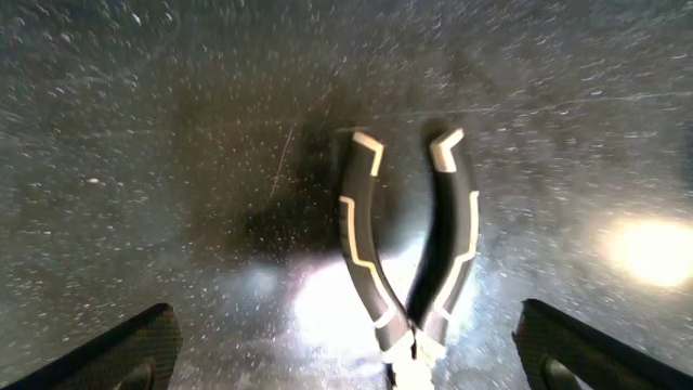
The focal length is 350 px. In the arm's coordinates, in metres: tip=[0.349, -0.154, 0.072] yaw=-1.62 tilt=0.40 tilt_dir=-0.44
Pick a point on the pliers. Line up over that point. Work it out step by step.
Pliers: at (360, 238)
Going straight down, the gripper lands at: (327, 262)
Gap right in the image: about 0.012 m
Gap up in the image: about 0.014 m
Image right, in the arm's axes = (cos(yaw), sin(yaw)) = (cos(-1.62), sin(-1.62)) = (-0.049, -0.999)
Image up, in the arm's axes = (-sin(yaw), cos(yaw)) = (0.999, -0.049)
Move = gap right * image right + gap up * image up = 0.012 * (-0.049, -0.999) + 0.014 * (0.999, -0.049) = (0.013, -0.013) m
Target = tip + move = (0.349, -0.154) + (0.013, -0.013) = (0.362, -0.167) m
Distance to move = sqrt(0.013^2 + (-0.013)^2) = 0.018 m
Lined up to begin with (within 0.02 m)? 0.018 < 0.02, so yes
